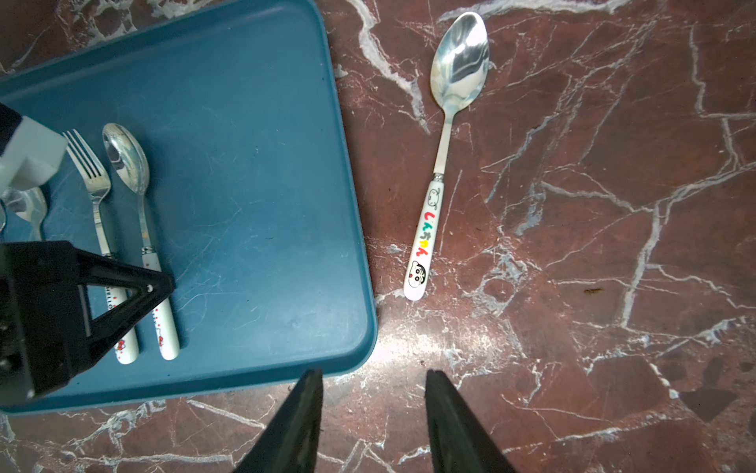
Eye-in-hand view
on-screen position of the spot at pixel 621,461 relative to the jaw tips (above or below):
Below.
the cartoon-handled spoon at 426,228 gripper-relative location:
Right: 37mm, then up: 6mm, then forward: 108mm.
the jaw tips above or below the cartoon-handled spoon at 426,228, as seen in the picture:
Below.
